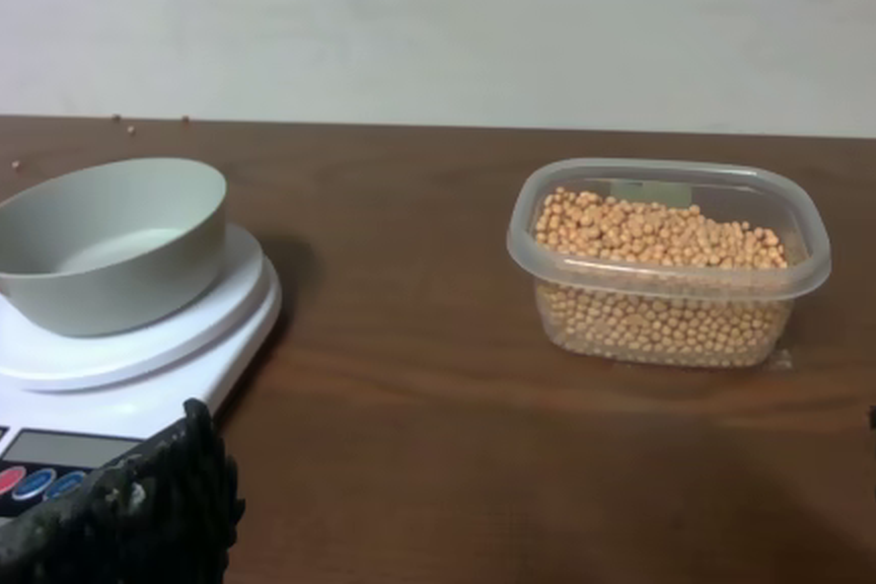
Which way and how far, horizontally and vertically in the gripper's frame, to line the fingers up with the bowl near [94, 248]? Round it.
Left: 26 centimeters / down: 10 centimeters.

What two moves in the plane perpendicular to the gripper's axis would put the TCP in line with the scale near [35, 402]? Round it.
Left: 23 centimeters / down: 14 centimeters.

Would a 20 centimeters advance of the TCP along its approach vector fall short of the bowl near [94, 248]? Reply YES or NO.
YES.

